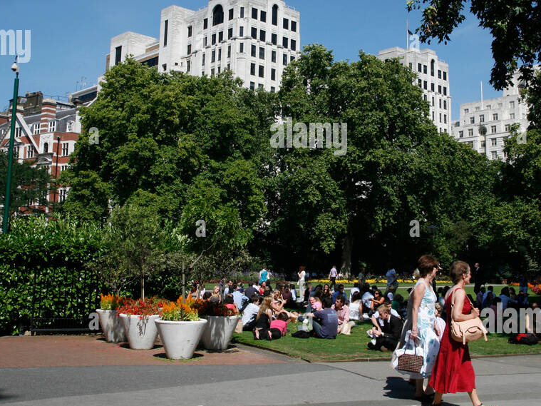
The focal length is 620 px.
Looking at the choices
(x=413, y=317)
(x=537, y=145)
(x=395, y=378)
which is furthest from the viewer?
(x=537, y=145)

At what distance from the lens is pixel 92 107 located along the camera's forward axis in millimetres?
44242

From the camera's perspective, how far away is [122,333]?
15.0 m

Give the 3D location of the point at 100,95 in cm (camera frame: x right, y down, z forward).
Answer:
(-1191, -756, 4429)

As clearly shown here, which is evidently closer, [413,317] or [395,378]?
[413,317]

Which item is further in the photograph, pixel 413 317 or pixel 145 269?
pixel 145 269

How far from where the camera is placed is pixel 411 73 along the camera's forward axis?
48.0 meters

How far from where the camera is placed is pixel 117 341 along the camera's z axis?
14981mm

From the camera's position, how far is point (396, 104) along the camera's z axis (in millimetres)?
45740

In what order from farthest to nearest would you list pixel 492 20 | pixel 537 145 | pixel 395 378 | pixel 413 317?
pixel 537 145 > pixel 492 20 > pixel 395 378 > pixel 413 317

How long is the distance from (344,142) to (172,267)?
30563mm

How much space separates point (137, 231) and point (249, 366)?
469 centimetres

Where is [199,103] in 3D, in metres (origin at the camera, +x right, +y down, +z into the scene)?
(-5.07, -7.23, 45.01)

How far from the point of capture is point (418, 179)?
4449cm

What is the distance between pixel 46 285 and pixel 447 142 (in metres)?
38.5

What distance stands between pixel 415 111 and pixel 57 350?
37.9m

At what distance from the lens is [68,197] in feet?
143

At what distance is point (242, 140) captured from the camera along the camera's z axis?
46.2 meters

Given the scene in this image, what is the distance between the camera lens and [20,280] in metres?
15.4

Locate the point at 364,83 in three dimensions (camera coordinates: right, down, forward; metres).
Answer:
(6.93, -8.77, 45.13)

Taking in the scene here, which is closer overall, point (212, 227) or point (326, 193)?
point (212, 227)

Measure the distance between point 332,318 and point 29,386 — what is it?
8762 millimetres

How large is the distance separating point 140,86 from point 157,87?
1.75 metres
